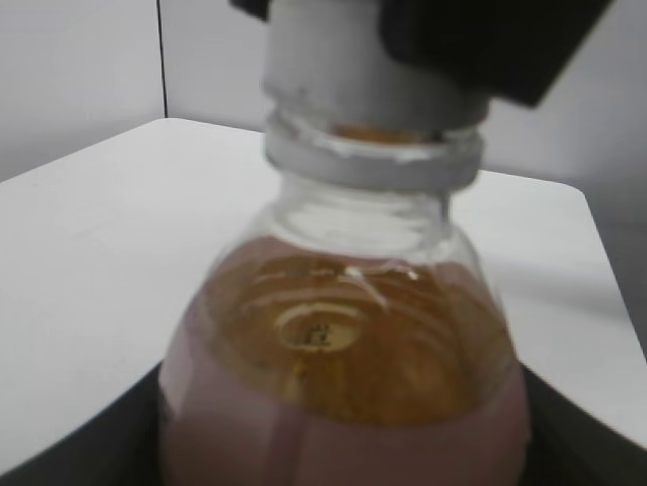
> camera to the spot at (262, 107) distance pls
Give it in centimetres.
70.0 centimetres
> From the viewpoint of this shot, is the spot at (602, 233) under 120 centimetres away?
yes
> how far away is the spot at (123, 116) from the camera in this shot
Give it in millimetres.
687 millimetres
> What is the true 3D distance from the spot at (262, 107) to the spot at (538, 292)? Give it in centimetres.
45.9 centimetres
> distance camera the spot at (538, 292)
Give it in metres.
0.395 metres
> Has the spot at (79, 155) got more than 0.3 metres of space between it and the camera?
yes
